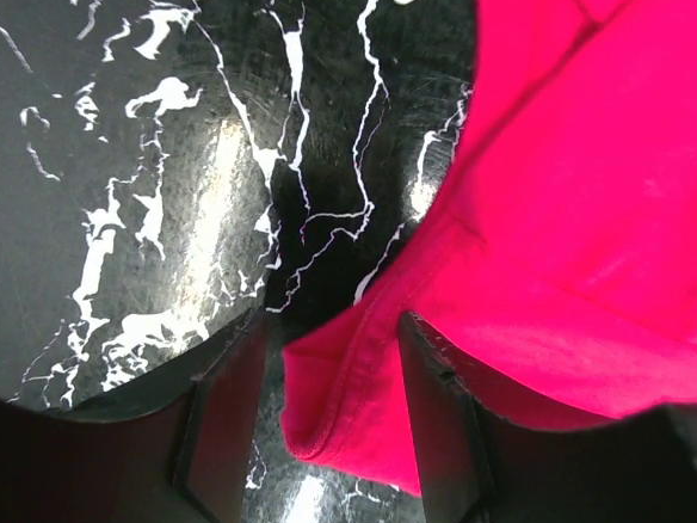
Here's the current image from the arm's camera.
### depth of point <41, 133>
about 141 millimetres

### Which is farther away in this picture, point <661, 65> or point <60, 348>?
point <60, 348>

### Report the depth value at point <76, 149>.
about 143 millimetres

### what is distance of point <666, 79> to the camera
about 135 millimetres

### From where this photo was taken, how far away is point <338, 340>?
about 158 millimetres

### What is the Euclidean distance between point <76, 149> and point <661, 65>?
about 176 millimetres

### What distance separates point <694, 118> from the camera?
about 138 millimetres

